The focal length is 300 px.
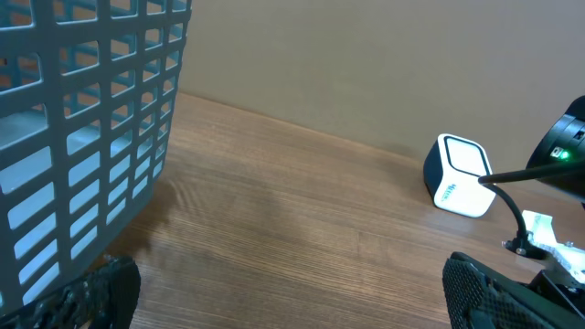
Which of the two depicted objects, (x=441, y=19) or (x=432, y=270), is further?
(x=441, y=19)

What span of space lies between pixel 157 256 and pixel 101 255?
0.05 metres

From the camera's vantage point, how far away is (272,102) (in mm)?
611

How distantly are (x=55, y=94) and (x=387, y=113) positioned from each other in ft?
1.80

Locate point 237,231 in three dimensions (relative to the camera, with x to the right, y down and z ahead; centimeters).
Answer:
(-6.4, 7.4, 33.2)

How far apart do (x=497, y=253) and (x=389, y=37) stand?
0.39 metres

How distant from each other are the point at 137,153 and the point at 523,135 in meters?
0.67

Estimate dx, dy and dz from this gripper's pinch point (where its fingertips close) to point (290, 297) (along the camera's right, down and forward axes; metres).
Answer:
(-0.003, 0.090, 0.182)

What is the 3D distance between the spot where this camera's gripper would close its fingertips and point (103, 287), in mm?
52

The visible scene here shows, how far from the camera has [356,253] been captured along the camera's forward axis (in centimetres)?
34.9

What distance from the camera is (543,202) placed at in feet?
1.96

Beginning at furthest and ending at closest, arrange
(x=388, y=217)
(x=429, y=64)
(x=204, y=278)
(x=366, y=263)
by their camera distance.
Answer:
(x=429, y=64), (x=388, y=217), (x=366, y=263), (x=204, y=278)

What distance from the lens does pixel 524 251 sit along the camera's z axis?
26.9cm

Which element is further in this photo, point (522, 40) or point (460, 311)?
point (522, 40)

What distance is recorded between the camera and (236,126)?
0.55 metres

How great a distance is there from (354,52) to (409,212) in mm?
301

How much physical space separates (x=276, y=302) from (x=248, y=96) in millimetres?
440

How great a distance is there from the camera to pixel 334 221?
0.39 m

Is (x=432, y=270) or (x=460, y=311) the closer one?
(x=460, y=311)

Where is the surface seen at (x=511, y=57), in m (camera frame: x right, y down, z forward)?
(0.380, -0.189, 0.514)

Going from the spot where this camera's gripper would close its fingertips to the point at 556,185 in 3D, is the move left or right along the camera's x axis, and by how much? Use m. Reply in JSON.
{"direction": "right", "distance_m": 0.183}

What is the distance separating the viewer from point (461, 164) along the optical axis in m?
0.48

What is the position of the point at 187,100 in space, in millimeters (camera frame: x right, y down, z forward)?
(-211, -128, 588)

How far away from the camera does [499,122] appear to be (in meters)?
0.57

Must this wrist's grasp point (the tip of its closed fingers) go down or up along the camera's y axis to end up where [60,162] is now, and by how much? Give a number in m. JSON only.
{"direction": "up", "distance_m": 0.035}

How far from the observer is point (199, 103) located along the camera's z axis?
1.947 ft

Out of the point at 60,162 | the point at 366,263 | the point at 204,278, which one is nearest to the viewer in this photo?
the point at 60,162
